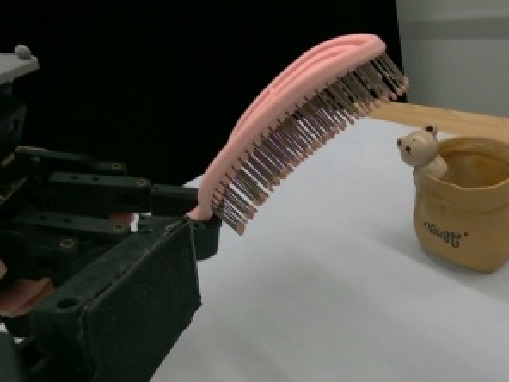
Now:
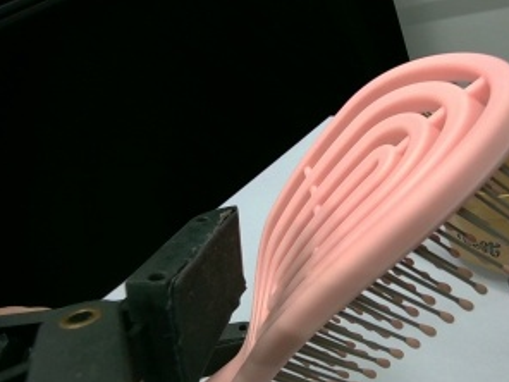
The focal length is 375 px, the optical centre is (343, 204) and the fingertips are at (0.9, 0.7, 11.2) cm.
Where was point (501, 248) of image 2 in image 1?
[461, 239]
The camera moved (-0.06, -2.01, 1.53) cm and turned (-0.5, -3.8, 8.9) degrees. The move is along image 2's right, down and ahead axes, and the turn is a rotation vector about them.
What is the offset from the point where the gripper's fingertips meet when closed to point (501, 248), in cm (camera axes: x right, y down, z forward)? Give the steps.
In image 1: (461, 239)
Lens distortion: small
With the camera's turn undone = (461, 239) rotated by (0.5, 3.8, -8.9) degrees = (493, 215)
Disparity in y = 215 − 248 = -33 px
Pixels from centre = 215 − 204 = 11 px
Depth = (focal length × move down − pixels from centre × move ahead) ÷ disparity = (375 × (-2.01) − 11 × 1.53) ÷ (-33) = (-753.75 − 16.83) ÷ (-33) = -770.58 ÷ (-33) = 23.4 cm
Right of the camera = (x − centre x) × depth ÷ focal length = (501 − 343) × 23.4 ÷ 375 = 9.9 cm
Down from the camera = (y − centre y) × depth ÷ focal length = (248 − 204) × 23.4 ÷ 375 = 2.7 cm
From the fingertips = (right, down, depth) − fingertips = (9.9, 2.7, 23.4) − (0.9, 0.7, 11.2) = (9.0, 2.0, 12.2) cm
Would the fingertips close on that exact spot? no
